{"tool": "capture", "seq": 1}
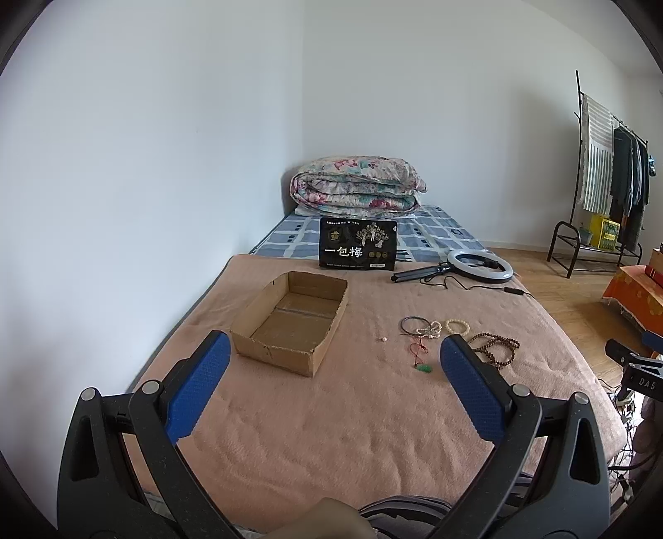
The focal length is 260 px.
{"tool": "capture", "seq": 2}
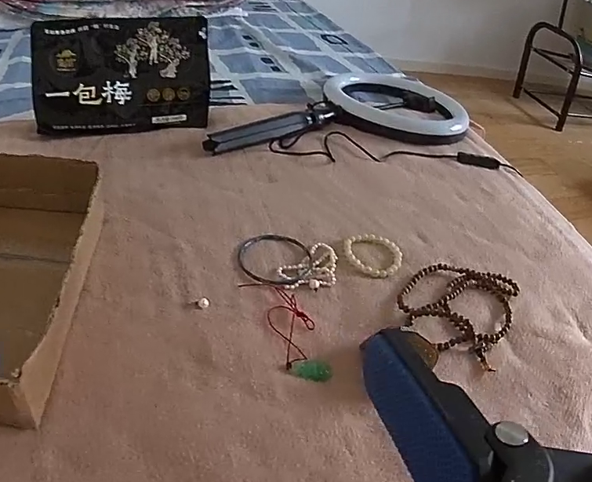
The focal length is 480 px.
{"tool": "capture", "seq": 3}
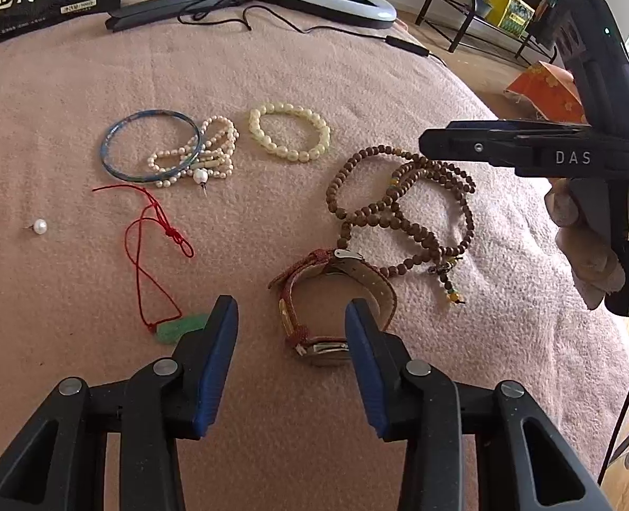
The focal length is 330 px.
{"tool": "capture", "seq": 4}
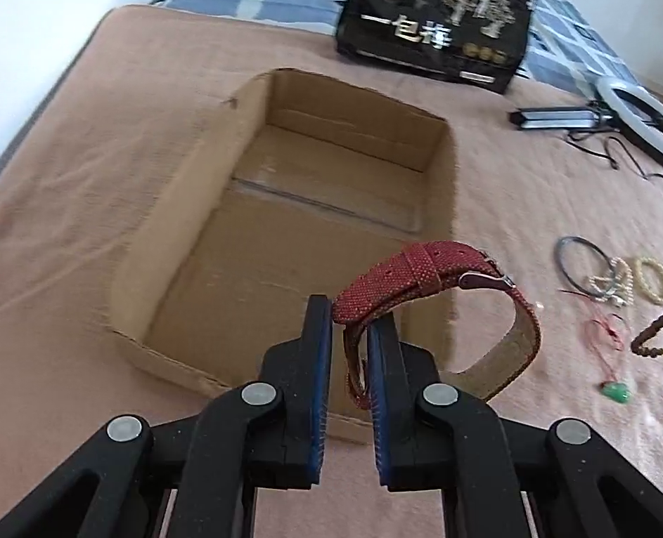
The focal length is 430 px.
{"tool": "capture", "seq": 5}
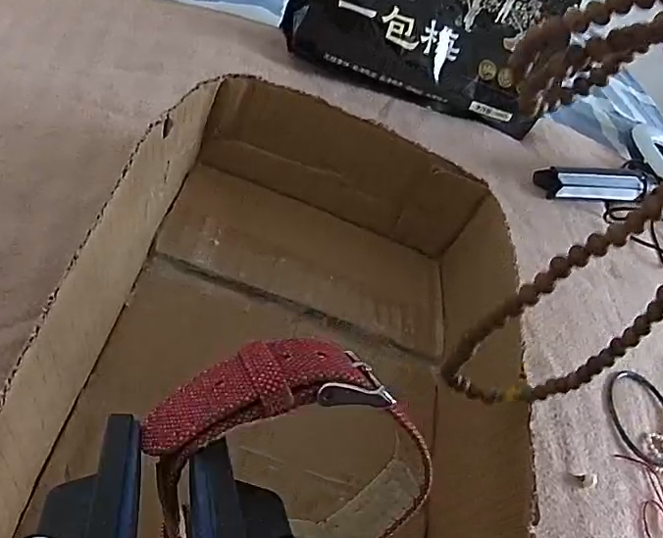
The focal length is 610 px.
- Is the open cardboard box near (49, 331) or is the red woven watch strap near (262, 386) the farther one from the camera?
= open cardboard box
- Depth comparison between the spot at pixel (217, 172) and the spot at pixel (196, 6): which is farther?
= spot at pixel (196, 6)
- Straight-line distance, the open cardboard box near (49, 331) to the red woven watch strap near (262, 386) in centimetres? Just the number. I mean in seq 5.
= 9.6
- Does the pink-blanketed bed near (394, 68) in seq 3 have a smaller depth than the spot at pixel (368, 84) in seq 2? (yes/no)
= Yes
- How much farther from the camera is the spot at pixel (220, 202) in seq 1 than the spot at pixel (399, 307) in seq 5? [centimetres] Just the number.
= 39.7
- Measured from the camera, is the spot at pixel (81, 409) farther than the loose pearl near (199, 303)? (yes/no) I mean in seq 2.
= No
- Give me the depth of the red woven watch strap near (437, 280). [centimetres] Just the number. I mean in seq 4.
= 10.8
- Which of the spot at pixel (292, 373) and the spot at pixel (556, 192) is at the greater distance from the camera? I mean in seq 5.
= spot at pixel (556, 192)
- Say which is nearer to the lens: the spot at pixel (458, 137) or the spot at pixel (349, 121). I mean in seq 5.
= spot at pixel (349, 121)
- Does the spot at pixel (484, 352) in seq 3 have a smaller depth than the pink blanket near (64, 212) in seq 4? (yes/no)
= Yes
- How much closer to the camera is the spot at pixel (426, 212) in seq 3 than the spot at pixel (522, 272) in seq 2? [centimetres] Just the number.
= 27.2
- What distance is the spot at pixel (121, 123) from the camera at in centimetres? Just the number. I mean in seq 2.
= 58.3
